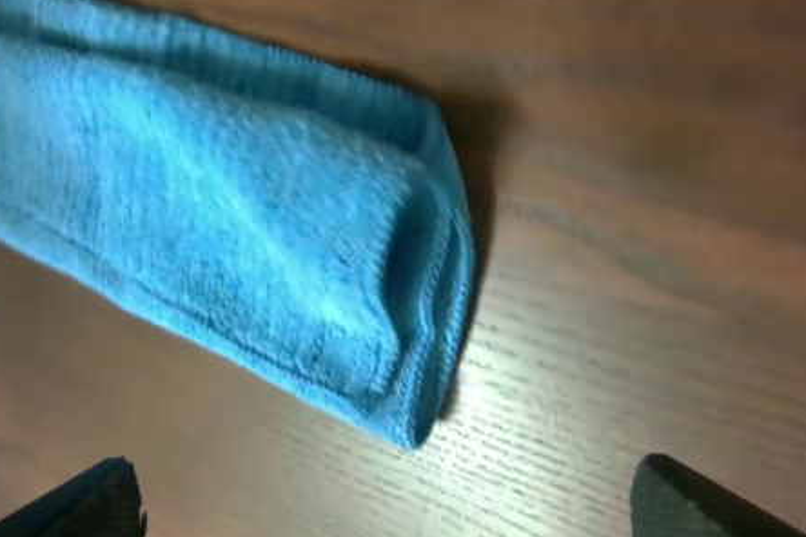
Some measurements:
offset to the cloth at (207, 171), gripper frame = left by 5.5 centimetres, then up by 2.6 centimetres, then forward by 11.4 centimetres
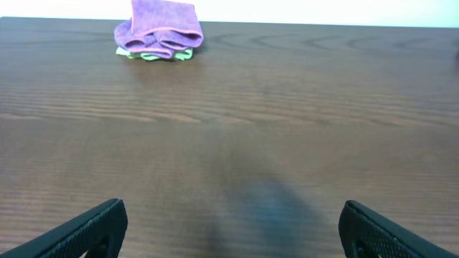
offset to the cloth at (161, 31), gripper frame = left by 11.8 centimetres, then up by 4.8 centimetres, then forward by 35.5 centimetres
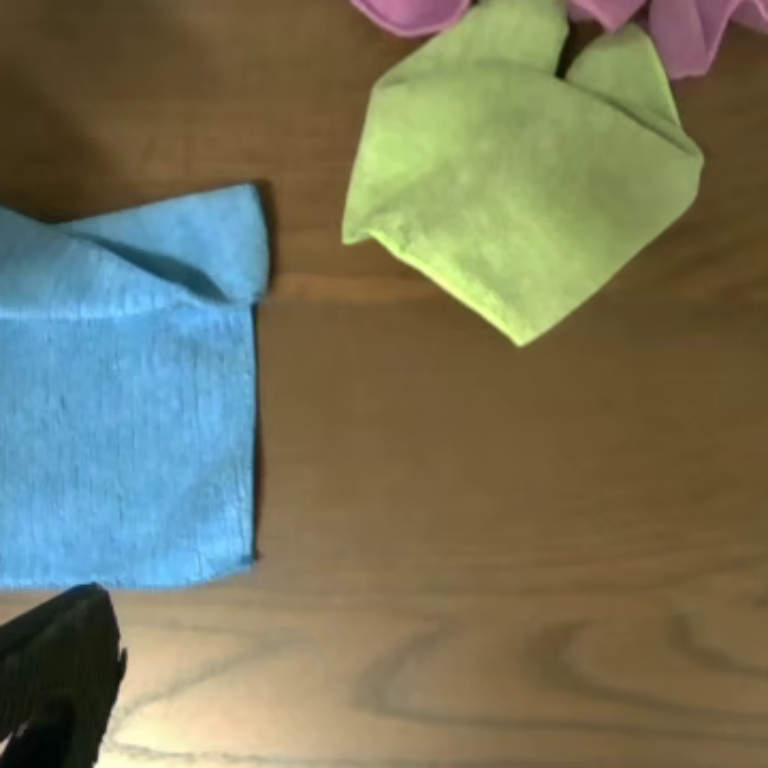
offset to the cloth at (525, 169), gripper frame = right by 4.3 centimetres, then up by 2.1 centimetres, then forward by 31.1 centimetres
